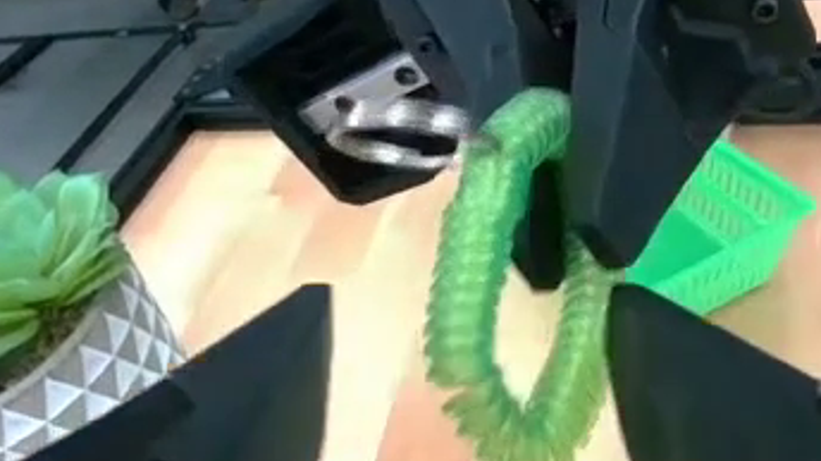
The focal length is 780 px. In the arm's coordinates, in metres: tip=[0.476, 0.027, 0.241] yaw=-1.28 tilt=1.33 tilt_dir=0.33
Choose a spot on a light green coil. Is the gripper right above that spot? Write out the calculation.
Light green coil: pixel (531, 433)
Where the gripper would land: (473, 323)
Gap right in the image: about 0.005 m
Gap up in the image: about -0.007 m
Image right, in the arm's axes = (cos(yaw), sin(yaw)) = (cos(-1.28), sin(-1.28)) = (0.287, -0.958)
Image up, in the arm's axes = (-sin(yaw), cos(yaw)) = (0.958, 0.287)
Move = gap right * image right + gap up * image up = 0.005 * (0.287, -0.958) + (-0.007) * (0.958, 0.287) = (-0.005, -0.007) m
Goal = tip + move = (0.476, 0.027) + (-0.005, -0.007) = (0.471, 0.020) m
Length of the move = sqrt((-0.005)^2 + (-0.007)^2) = 0.009 m
Lined up (within 0.02 m)? 0.009 < 0.02, so yes
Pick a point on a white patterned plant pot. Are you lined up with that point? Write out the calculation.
White patterned plant pot: pixel (118, 357)
Where the gripper would land: (473, 323)
Gap right in the image: about -0.151 m
Gap up in the image: about 0.143 m (as if seen from straight overhead; perspective puts the point's pixel below the landing spot)
Image right, in the arm's axes = (cos(yaw), sin(yaw)) = (cos(-1.28), sin(-1.28)) = (0.287, -0.958)
Image up, in the arm's axes = (-sin(yaw), cos(yaw)) = (0.958, 0.287)
Move = gap right * image right + gap up * image up = -0.151 * (0.287, -0.958) + 0.143 * (0.958, 0.287) = (0.094, 0.186) m
Goal = tip + move = (0.476, 0.027) + (0.094, 0.186) = (0.570, 0.213) m
Length of the move = sqrt(0.094^2 + 0.186^2) = 0.208 m
Lined up (within 0.02 m)? 0.208 >= 0.02, so no
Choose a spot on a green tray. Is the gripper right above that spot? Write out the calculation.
Green tray: pixel (748, 213)
Where the gripper would land: (473, 323)
Gap right in the image: about 0.144 m
Gap up in the image: about 0.255 m
Image right, in the arm's axes = (cos(yaw), sin(yaw)) = (cos(-1.28), sin(-1.28)) = (0.287, -0.958)
Image up, in the arm's axes = (-sin(yaw), cos(yaw)) = (0.958, 0.287)
Move = gap right * image right + gap up * image up = 0.144 * (0.287, -0.958) + 0.255 * (0.958, 0.287) = (0.286, -0.065) m
Goal = tip + move = (0.476, 0.027) + (0.286, -0.065) = (0.762, -0.038) m
Length of the move = sqrt(0.286^2 + (-0.065)^2) = 0.293 m
Lined up (within 0.02 m)? 0.293 >= 0.02, so no
